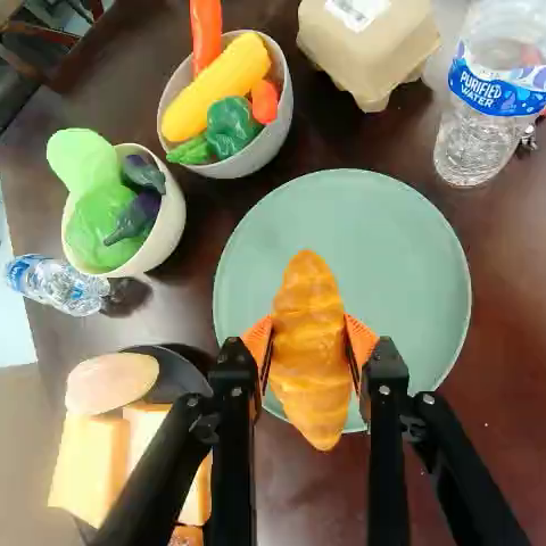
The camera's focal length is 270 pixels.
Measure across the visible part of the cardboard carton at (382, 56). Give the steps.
Real span: about 12.7 cm
Edge pixels: (306, 56), (428, 56)
Apparent span = 428 - 306 = 122 px
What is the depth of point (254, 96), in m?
0.258
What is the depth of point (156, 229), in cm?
29.2
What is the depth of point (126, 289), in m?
0.374
